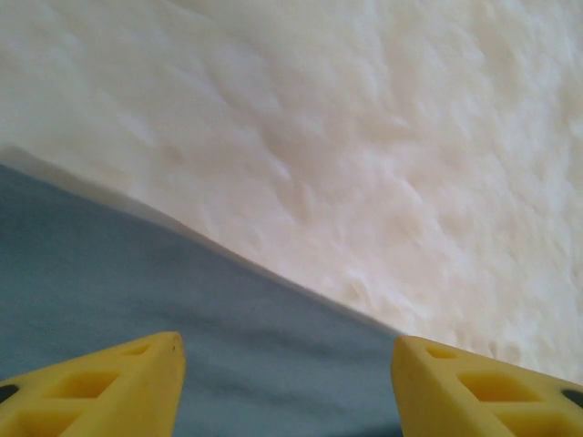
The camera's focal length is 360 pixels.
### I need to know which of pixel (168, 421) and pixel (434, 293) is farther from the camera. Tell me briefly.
Pixel (434, 293) is the farther one.

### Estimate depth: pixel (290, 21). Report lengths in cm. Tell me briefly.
Approximately 18.5 centimetres.

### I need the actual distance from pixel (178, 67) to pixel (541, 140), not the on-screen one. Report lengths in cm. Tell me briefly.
That's roughly 27.5 centimetres.

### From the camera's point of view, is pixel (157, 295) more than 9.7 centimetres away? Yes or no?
yes

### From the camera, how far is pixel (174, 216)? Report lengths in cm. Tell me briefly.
That's 16.1 centimetres.

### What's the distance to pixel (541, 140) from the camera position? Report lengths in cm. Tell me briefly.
Somewhere near 27.7 centimetres.

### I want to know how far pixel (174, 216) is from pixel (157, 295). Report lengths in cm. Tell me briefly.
Around 3.6 centimetres, point to point.

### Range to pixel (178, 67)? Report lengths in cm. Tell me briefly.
16.2 centimetres.

